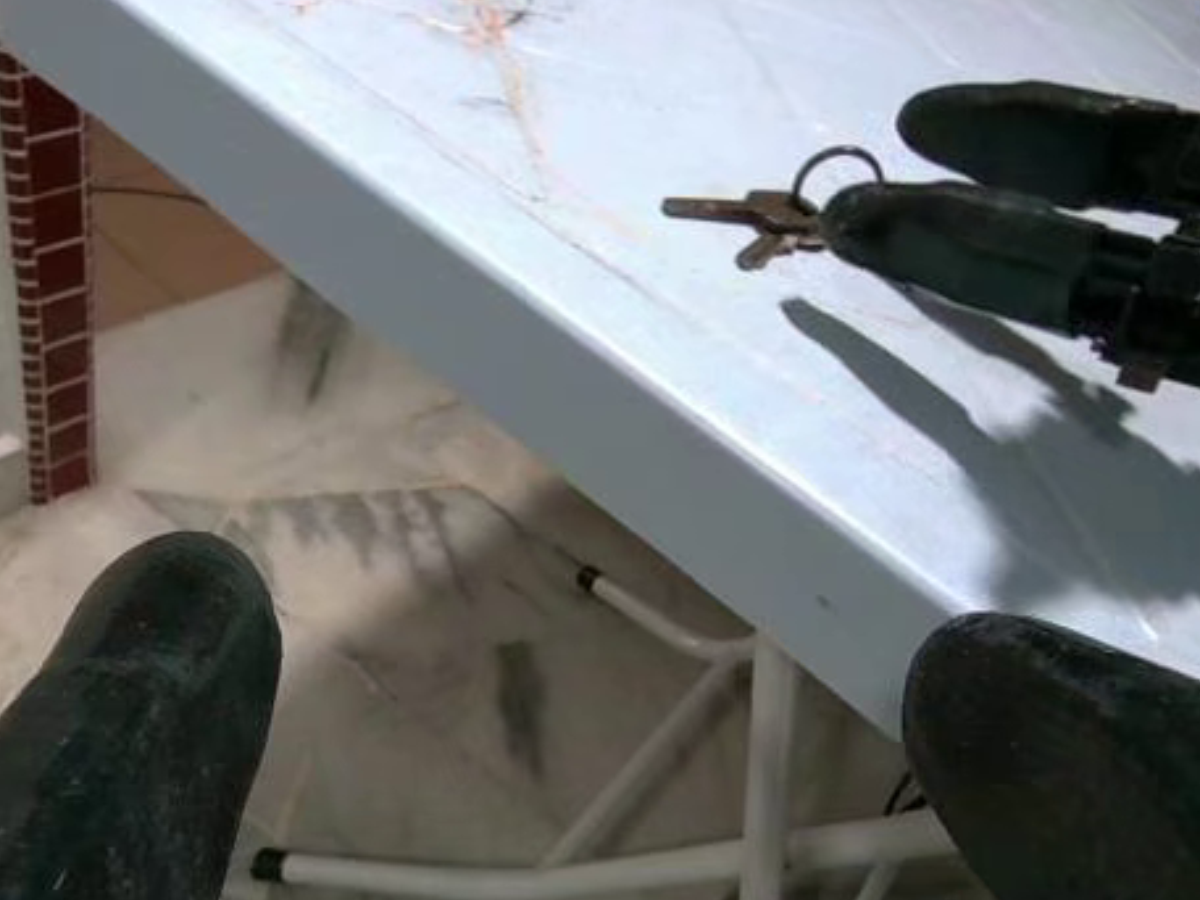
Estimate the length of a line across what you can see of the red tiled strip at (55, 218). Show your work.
Actual size ≈ 6.1 cm
Edge pixels: (9, 223), (88, 216)
Size in pixels = √((88 - 9)² + (223 - 216)²) = 79 px
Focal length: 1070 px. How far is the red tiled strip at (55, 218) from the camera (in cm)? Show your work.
Depth = focal length · actual size / size in pixels = 1070 · 6.1 / 79 = 82.6 cm
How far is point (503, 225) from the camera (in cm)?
27.7
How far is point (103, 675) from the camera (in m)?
0.07
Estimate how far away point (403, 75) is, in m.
0.31
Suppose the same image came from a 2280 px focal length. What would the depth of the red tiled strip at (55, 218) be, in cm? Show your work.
Depth = focal length · actual size / size in pixels = 2280 · 6.1 / 79 = 176.1 cm
